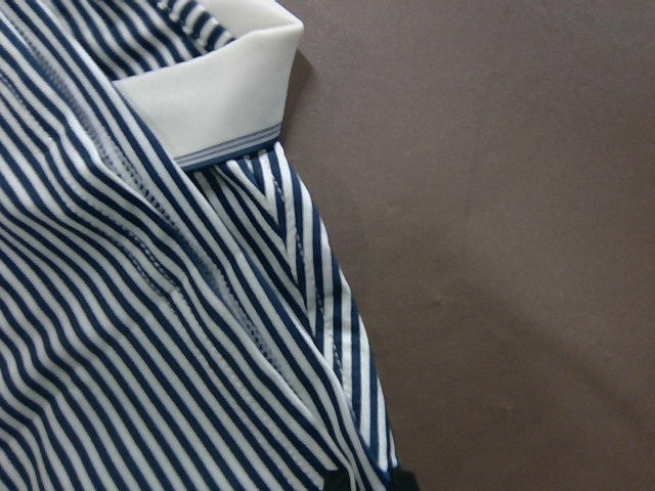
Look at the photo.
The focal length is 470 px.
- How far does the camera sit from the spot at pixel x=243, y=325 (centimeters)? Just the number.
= 16.1
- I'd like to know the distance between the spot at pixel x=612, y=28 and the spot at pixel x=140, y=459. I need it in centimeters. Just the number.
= 22.1
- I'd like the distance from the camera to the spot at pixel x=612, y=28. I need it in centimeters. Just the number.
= 16.5
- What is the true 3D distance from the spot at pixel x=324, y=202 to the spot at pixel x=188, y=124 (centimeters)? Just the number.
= 5.4
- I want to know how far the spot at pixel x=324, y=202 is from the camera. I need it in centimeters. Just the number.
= 16.9
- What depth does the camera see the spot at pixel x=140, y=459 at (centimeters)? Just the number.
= 16.1
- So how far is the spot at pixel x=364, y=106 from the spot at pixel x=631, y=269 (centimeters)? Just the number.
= 10.6
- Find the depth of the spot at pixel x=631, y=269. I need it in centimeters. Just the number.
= 15.6
